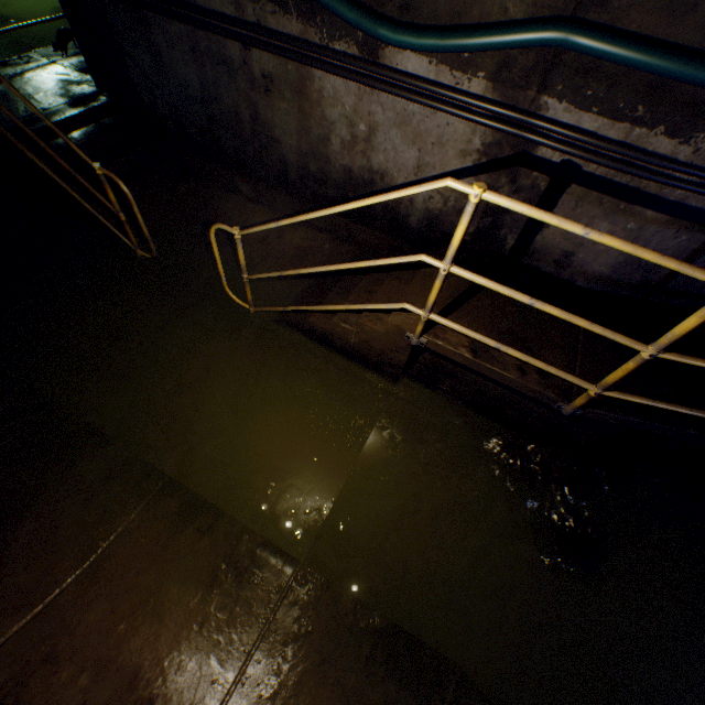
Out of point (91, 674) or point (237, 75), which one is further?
point (237, 75)

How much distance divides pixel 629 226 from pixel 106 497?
181 inches

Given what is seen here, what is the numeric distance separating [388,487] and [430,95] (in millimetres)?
3264

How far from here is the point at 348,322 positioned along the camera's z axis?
3.24 meters

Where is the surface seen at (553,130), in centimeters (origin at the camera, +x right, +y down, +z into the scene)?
(144, -159, 253)

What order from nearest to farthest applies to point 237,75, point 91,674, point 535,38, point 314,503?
point 91,674 < point 535,38 < point 314,503 < point 237,75

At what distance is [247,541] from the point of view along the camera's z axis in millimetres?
2637

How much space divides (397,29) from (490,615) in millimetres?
4332

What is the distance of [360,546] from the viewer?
2.81 metres

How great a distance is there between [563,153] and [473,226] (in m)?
0.95

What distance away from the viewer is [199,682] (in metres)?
2.10

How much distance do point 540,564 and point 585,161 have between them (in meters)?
3.14

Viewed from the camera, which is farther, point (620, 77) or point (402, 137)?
point (402, 137)

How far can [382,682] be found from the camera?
226 cm

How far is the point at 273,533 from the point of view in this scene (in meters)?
2.80

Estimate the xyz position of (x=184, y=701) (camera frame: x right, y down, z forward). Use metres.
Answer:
(-0.97, 2.00, 2.03)

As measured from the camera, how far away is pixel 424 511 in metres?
3.01

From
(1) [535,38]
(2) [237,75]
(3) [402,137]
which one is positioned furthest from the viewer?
(2) [237,75]

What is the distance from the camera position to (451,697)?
2264 mm

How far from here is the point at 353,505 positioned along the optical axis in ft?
9.77

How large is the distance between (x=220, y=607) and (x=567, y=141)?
4119 millimetres

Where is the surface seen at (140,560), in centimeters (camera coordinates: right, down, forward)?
(-149, 145, 247)

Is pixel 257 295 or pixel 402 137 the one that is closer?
pixel 402 137
